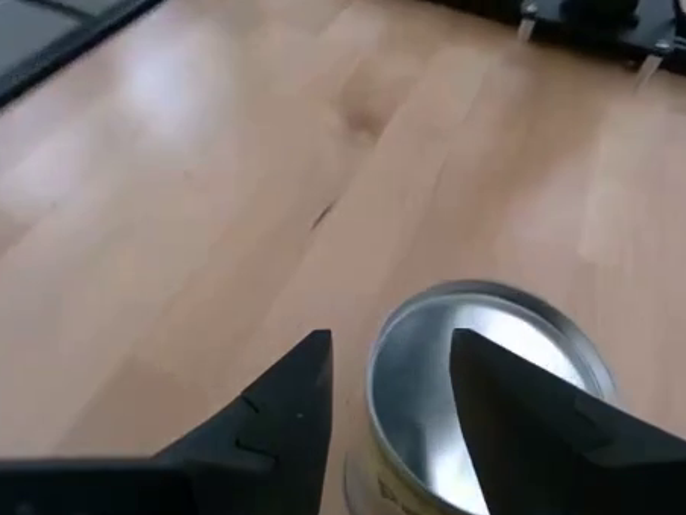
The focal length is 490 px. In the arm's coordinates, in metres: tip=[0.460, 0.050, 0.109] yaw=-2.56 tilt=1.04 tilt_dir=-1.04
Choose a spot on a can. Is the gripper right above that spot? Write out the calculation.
Can: at (424, 386)
Where the gripper would land: (385, 404)
Offset right in the picture ≈ 0.011 m
Offset up in the picture ≈ 0.006 m
Picture right, in the arm's axes = (cos(yaw), sin(yaw)) = (cos(-2.56), sin(-2.56)) = (-0.836, -0.549)
Picture up, in the arm's axes = (-sin(yaw), cos(yaw)) = (0.549, -0.836)
Move = offset right * picture right + offset up * picture up = 0.011 * (-0.836, -0.549) + 0.006 * (0.549, -0.836) = (-0.006, -0.011) m
New position = tip + move = (0.460, 0.050) + (-0.006, -0.011) = (0.454, 0.039) m
Length of the move = sqrt((-0.006)^2 + (-0.011)^2) = 0.013 m
Lined up (within 0.02 m)? 0.013 < 0.02, so yes
